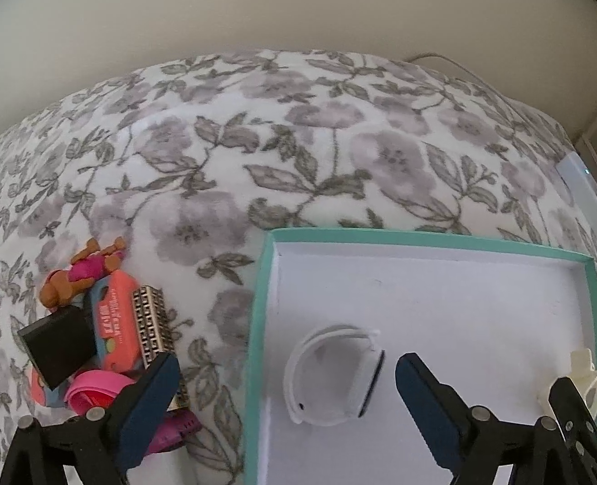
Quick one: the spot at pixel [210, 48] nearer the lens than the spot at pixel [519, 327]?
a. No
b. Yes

a. No

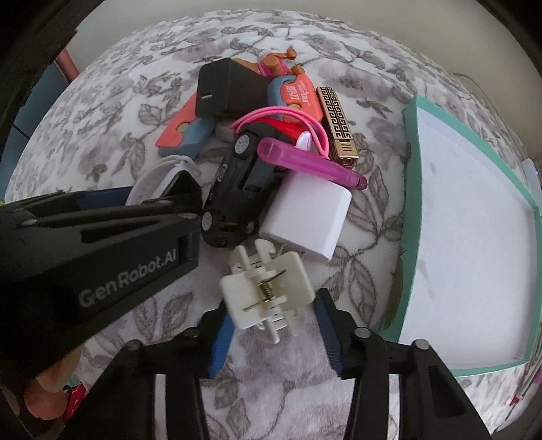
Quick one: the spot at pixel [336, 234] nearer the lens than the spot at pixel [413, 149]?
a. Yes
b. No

a. Yes

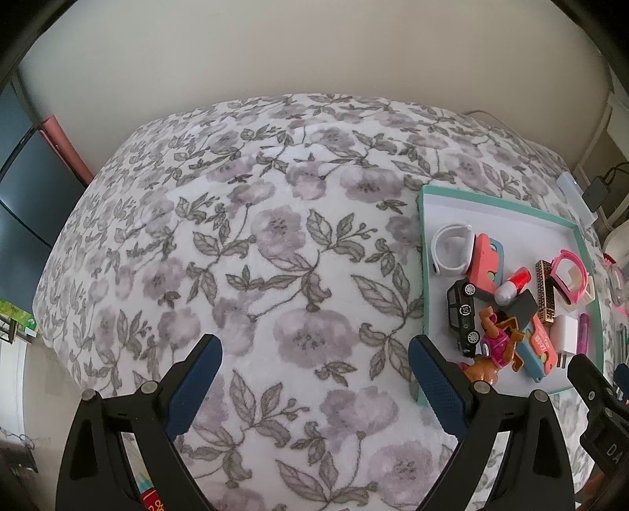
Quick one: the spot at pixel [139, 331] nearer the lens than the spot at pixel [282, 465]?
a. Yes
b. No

b. No

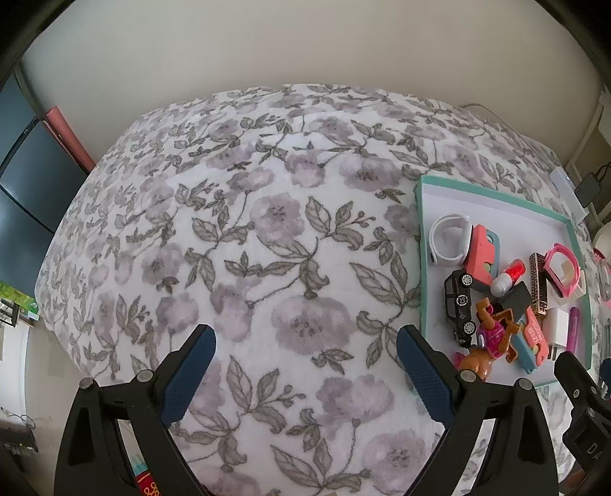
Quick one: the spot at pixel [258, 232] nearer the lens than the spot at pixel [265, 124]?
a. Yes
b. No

a. Yes

